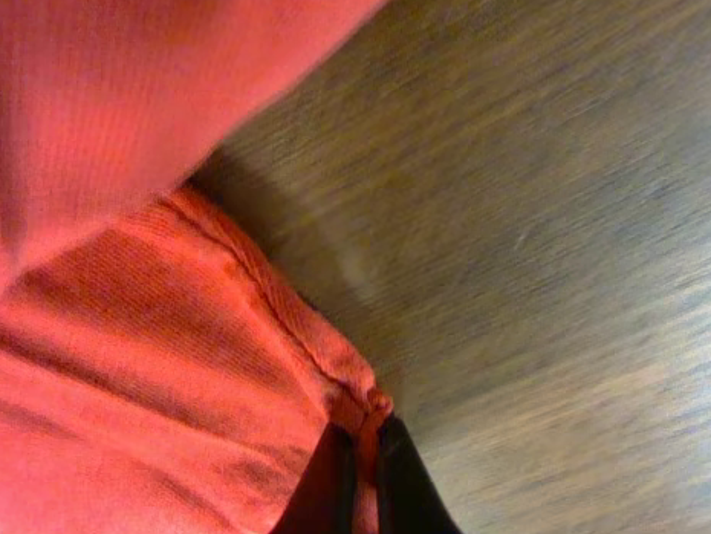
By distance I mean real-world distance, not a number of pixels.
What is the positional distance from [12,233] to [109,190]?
0.064 feet

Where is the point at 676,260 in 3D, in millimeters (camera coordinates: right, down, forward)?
(54, -1, 81)

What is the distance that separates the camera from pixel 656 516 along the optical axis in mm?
99

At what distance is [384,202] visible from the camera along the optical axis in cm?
8.2

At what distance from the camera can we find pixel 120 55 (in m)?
0.073

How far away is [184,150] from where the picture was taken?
8.0 cm

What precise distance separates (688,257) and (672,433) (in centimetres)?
3.6

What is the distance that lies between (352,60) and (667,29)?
4.6 cm

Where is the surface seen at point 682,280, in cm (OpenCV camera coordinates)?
(5.6, 0.2, 8.2)

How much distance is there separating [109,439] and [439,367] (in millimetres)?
68

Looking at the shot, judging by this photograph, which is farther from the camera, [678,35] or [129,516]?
[129,516]

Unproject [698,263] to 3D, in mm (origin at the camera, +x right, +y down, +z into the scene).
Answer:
(57, -1, 81)

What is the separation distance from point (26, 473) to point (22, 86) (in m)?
0.080

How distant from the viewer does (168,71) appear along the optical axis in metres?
0.073

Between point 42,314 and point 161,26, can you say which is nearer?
point 161,26

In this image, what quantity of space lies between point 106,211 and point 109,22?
0.029 metres

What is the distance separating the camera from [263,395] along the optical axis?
9.4 centimetres

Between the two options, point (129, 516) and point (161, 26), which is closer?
point (161, 26)

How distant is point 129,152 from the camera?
0.259 ft

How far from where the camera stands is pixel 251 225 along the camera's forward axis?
8.5cm

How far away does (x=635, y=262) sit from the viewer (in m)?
0.082
